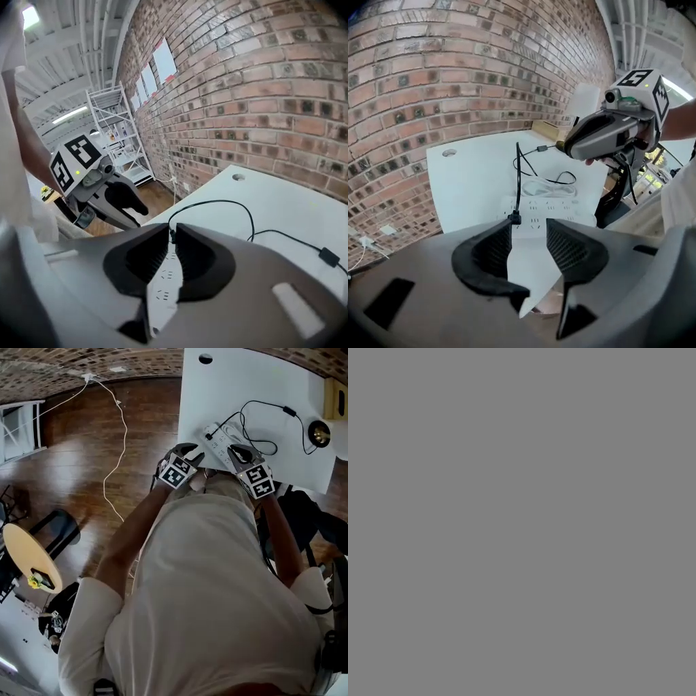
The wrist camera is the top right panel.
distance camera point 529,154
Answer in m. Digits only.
0.460

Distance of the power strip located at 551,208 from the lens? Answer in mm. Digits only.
243

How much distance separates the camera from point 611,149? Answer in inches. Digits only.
4.1

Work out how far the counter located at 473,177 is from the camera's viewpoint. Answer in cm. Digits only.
29.8

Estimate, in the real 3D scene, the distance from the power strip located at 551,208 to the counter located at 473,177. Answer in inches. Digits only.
9.4

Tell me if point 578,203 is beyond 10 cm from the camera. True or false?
True.

